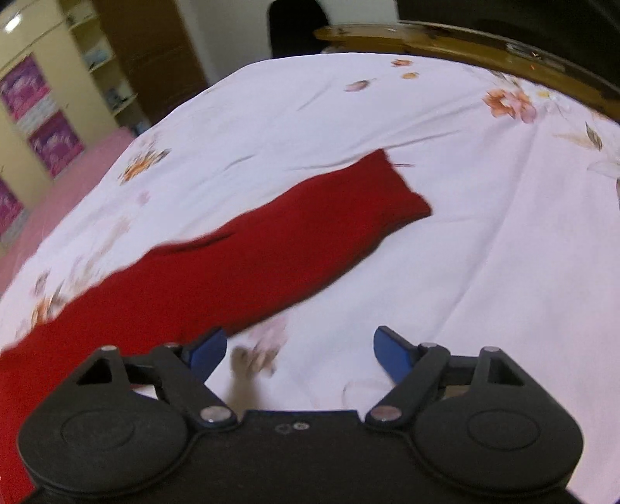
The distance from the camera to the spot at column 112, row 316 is 20.4cm.
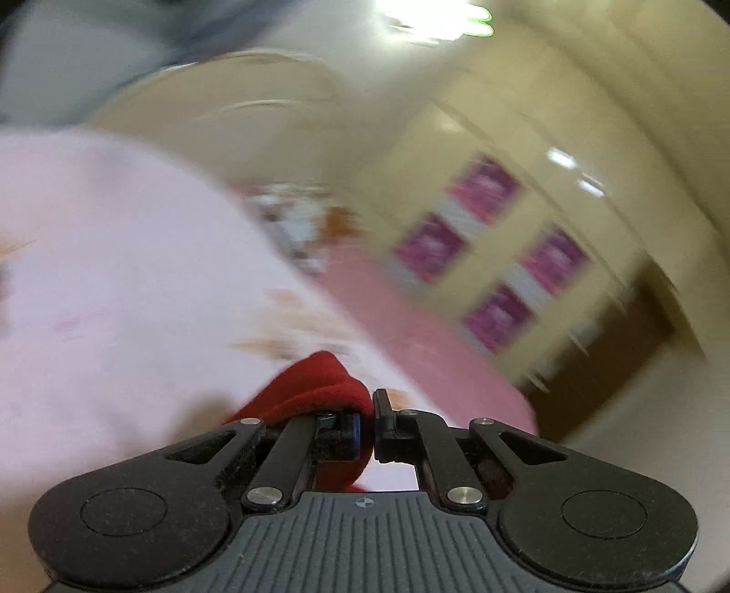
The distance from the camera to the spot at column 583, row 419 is 271.6cm.
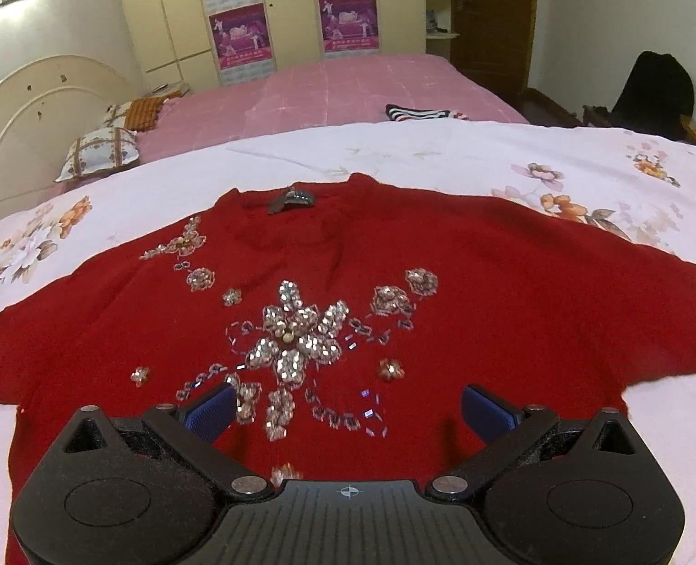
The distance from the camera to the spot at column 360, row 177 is 28.6cm.
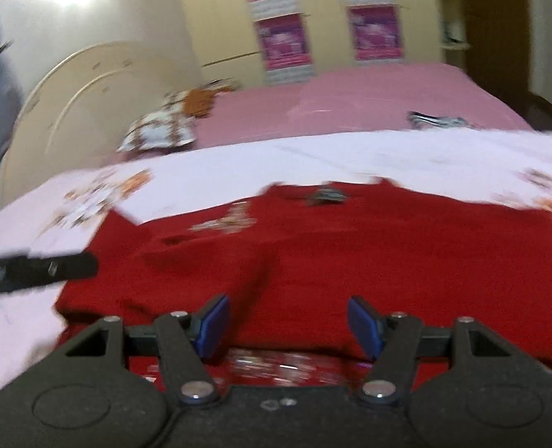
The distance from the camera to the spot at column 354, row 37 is 203.8cm.
